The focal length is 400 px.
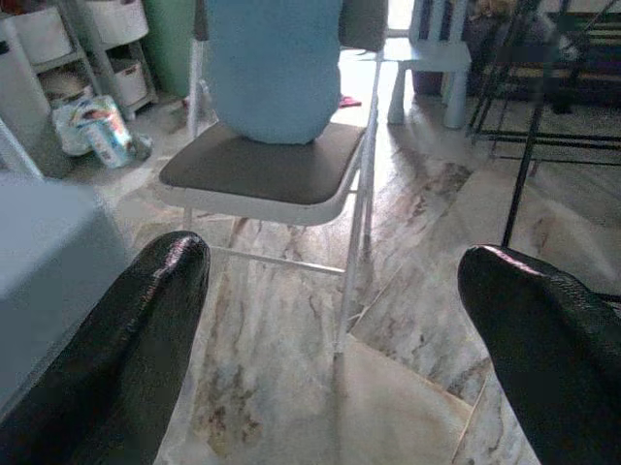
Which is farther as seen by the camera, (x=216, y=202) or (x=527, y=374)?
(x=216, y=202)

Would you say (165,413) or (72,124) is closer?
(165,413)

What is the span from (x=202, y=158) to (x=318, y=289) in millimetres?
439

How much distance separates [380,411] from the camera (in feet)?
2.560

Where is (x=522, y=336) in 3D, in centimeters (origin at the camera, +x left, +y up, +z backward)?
(-4.1, -2.1, -7.8)

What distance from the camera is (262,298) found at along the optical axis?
990 millimetres

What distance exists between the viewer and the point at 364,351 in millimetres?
875

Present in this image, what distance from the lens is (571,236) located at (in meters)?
1.116

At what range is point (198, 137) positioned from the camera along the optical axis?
831mm

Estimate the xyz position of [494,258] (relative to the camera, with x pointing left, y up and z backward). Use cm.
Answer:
(-4.1, -0.6, -9.0)

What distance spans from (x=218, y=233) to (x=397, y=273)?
20.61 inches

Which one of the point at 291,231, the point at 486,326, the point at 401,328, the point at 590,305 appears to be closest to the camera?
the point at 590,305

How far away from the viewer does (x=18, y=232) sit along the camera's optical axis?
0.151 m

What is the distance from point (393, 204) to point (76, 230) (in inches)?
45.25

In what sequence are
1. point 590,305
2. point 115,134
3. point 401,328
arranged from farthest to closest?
point 115,134, point 401,328, point 590,305

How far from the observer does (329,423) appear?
0.766m

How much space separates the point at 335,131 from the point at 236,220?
1.663 feet

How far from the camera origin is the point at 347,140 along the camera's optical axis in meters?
0.799

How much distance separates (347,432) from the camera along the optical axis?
75.4 cm

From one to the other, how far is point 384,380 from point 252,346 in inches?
11.67

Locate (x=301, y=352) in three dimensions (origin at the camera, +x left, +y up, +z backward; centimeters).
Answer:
(2.8, -26.6, -87.9)

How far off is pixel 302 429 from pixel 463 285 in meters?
0.754

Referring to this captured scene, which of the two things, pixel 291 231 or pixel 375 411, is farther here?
pixel 291 231
